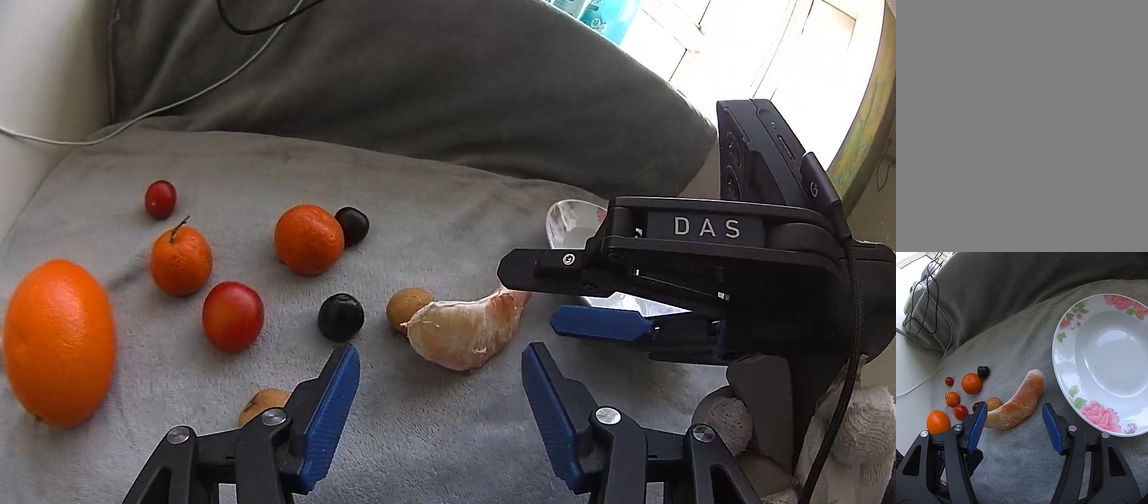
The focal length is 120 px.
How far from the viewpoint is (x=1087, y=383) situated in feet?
0.39

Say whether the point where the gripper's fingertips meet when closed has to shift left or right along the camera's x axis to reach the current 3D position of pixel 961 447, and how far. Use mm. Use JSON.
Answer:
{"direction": "left", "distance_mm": 29}

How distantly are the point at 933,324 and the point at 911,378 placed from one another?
201mm

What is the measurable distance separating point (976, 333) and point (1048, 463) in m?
0.34

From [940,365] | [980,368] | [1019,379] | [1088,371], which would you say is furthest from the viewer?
[940,365]

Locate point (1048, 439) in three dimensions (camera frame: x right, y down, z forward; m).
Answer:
(0.033, 0.076, 0.133)

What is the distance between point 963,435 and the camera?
0.07m

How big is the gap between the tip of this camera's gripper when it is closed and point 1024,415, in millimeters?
27

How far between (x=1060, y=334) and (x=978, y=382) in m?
0.16

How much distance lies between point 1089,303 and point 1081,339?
6.0 centimetres

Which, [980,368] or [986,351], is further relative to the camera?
[986,351]

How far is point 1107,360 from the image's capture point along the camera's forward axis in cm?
12.0

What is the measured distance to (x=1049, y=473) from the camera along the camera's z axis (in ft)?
0.36

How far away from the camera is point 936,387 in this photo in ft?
1.09

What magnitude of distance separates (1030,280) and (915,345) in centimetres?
43.9

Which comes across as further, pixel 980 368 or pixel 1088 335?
pixel 980 368

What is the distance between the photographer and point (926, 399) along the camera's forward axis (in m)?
0.32

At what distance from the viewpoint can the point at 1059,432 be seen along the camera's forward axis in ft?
0.25

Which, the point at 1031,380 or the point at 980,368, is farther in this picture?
the point at 980,368

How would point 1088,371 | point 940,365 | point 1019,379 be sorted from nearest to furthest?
point 1088,371
point 1019,379
point 940,365

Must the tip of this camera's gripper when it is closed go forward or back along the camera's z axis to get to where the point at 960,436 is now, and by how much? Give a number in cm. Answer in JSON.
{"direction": "back", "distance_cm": 6.3}

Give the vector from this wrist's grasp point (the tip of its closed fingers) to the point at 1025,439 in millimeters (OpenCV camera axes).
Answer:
(14, 50, 16)

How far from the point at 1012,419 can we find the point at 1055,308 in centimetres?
19.4

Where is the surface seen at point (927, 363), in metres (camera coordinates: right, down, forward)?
(-0.356, -0.052, 0.345)

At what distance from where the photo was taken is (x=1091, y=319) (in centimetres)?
12.9

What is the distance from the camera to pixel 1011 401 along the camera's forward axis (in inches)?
5.44

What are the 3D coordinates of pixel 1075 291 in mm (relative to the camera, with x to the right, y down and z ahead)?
(108, -164, 169)
